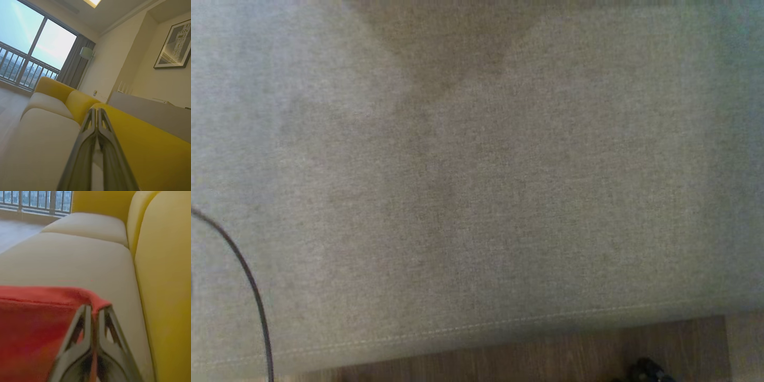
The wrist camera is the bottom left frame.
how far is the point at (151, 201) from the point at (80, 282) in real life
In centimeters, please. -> Somewhere around 88.9 cm.
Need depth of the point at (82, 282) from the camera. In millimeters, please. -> 760 mm.
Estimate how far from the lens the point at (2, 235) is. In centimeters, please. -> Approximately 269.9 cm.
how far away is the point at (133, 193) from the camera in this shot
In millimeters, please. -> Depth: 2527 mm.
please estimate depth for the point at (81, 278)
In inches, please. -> It's 31.4 in away.
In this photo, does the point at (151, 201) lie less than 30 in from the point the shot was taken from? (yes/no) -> No
